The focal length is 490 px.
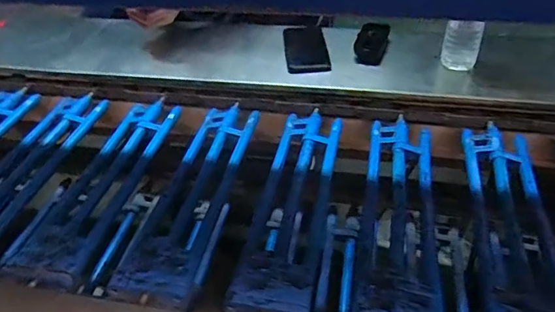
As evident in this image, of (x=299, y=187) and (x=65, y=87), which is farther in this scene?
(x=65, y=87)

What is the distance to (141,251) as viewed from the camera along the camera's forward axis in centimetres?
60.4

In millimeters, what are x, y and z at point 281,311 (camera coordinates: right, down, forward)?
(4, 172, 539)

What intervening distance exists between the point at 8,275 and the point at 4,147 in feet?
0.94

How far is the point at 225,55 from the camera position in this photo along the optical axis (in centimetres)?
93.9

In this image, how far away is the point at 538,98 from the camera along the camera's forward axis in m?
0.79

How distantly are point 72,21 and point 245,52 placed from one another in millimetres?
419

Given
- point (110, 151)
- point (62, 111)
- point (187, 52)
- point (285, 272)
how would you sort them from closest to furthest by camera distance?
point (285, 272) → point (110, 151) → point (62, 111) → point (187, 52)

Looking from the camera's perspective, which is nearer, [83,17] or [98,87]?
[98,87]

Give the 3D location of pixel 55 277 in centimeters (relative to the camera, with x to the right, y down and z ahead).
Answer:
(-26.9, 14.7, 58.8)

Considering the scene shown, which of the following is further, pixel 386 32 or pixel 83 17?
pixel 83 17

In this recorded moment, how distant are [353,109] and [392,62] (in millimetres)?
138

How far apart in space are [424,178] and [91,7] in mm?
796

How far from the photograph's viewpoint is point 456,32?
2.699 feet

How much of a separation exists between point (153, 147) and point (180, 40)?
12.65 inches

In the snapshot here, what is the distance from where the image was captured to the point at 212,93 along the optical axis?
2.913 ft

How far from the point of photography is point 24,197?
72.1 centimetres

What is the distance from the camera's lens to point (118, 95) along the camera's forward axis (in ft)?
3.00

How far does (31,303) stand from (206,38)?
2.055ft

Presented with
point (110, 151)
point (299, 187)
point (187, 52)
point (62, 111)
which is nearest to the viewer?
point (299, 187)

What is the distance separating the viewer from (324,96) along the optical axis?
0.86 m

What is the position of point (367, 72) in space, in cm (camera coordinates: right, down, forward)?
(16.6, -15.3, 89.2)

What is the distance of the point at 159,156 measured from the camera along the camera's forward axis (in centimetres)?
98.3
